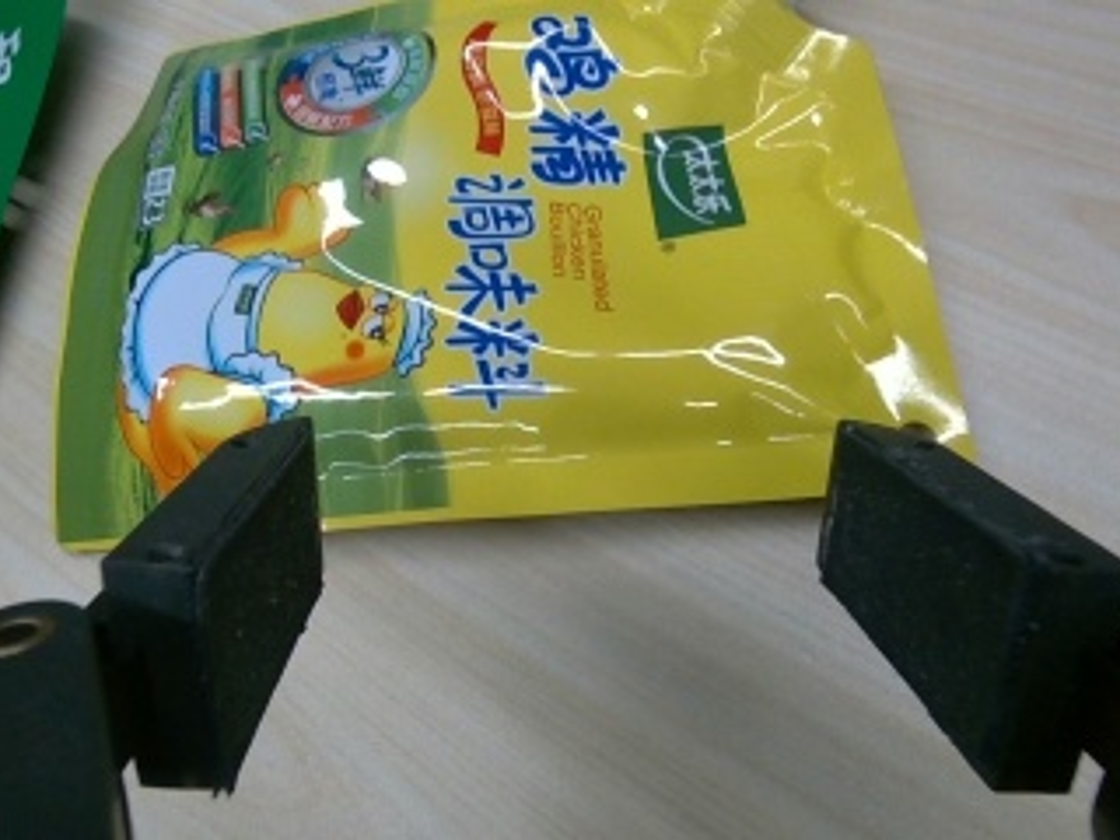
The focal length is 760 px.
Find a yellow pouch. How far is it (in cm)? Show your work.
Pixel: (537, 264)
Opposite edges: (71, 288), (915, 227)
Apparent size = sqrt((915 - 71)^2 + (288 - 227)^2) = 846 px
Real size ≈ 20.1 cm
Distance from the camera = focal length * real size / apparent size = 760 * 20.1 / 846 = 18.1 cm
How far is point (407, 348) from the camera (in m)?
0.162
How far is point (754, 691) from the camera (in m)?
0.142
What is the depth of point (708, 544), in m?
0.154
